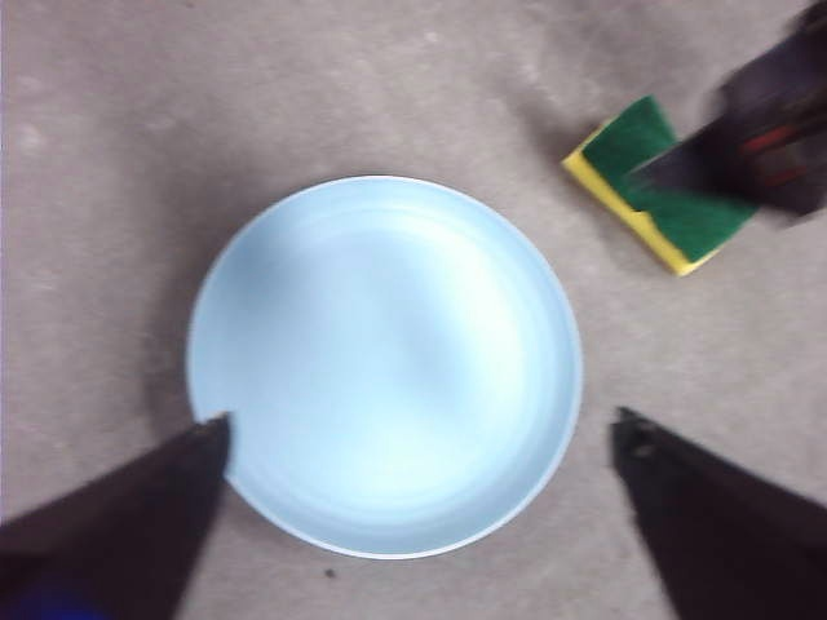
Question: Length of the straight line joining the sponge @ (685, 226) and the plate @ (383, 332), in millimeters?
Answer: 189

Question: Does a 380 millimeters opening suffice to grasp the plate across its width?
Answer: Yes

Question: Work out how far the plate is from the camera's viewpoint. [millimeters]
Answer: 328

